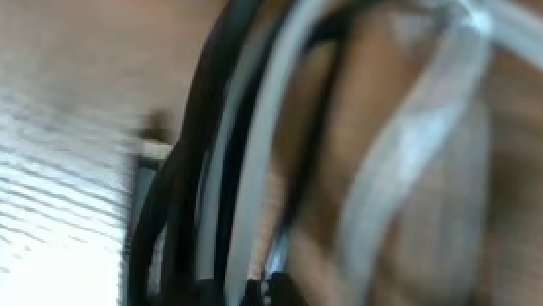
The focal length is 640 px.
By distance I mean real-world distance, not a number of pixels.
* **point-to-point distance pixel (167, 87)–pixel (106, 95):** 1.6 centimeters.
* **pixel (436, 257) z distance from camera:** 19.6 centimeters.
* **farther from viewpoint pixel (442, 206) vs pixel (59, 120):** Pixel (442, 206).
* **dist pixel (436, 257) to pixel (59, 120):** 11.5 centimeters.
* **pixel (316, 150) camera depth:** 17.6 centimeters.
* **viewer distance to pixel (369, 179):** 18.2 centimeters.
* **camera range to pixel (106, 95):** 16.4 centimeters.
